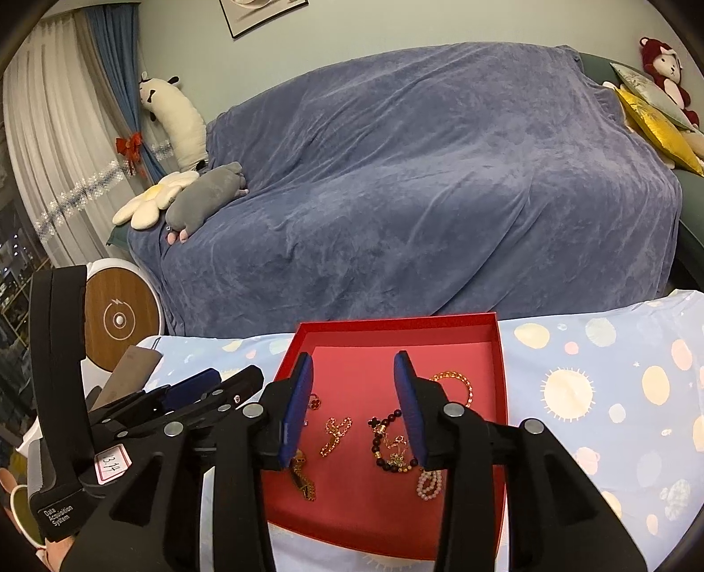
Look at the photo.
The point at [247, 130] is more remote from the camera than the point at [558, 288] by 59.8 centimeters.
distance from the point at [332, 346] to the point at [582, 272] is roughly 72.2 centimeters
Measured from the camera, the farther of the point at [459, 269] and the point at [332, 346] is the point at [459, 269].
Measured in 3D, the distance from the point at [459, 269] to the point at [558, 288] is 30.9 centimeters.
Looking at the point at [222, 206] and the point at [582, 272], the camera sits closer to the point at [582, 272].
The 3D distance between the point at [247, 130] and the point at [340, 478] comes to 152.0 centimeters.
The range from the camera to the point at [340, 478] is 22.5 centimeters.
